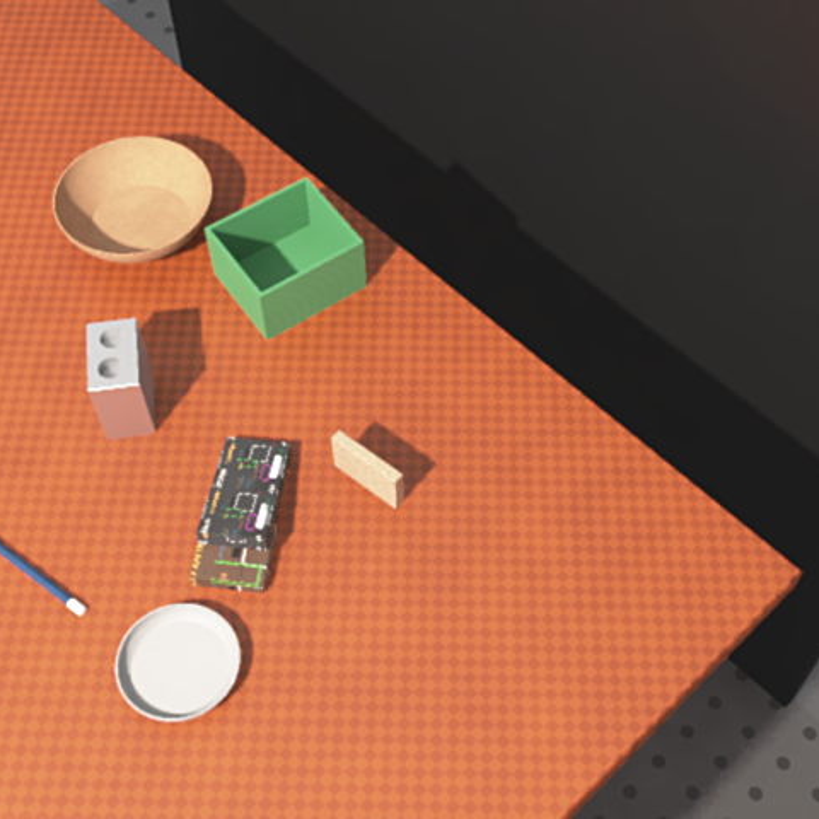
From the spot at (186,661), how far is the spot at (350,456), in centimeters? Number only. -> 19.8
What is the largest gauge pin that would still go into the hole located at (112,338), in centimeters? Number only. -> 2.0
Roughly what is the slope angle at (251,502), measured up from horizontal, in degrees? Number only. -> 11
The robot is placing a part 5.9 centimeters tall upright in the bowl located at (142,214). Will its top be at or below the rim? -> nope
